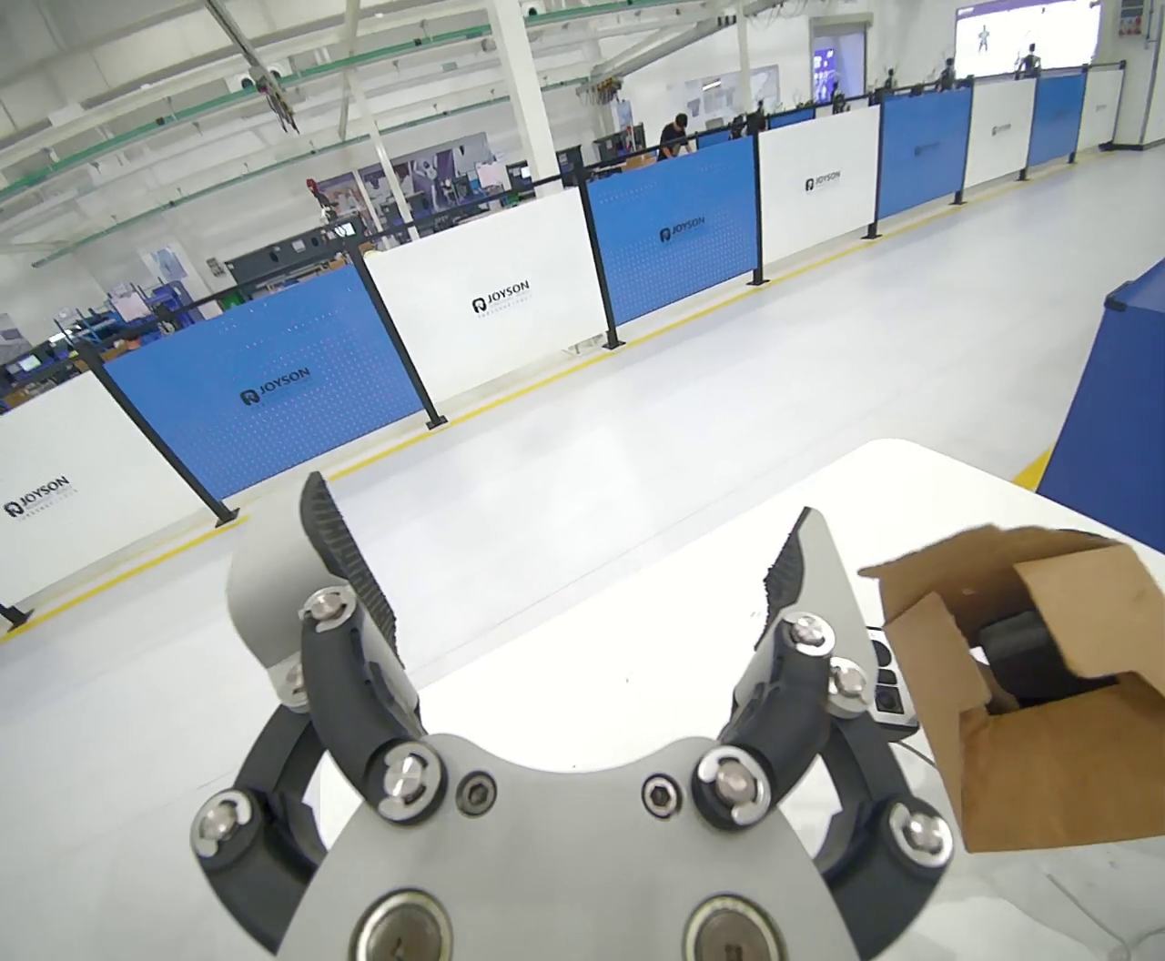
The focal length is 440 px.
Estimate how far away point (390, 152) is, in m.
4.930
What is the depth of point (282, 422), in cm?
256.5
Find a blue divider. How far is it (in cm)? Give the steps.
Pixel: (297, 371)
Endpoints: (159, 432), (385, 331)
Size in pixels = √((385 - 159)² + (432 - 331)²) = 248 px
Real size ≈ 136.0 cm
Depth = focal length · real size / size in pixels = 440 · 136.0 / 248 = 241.3 cm
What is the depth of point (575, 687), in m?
0.528
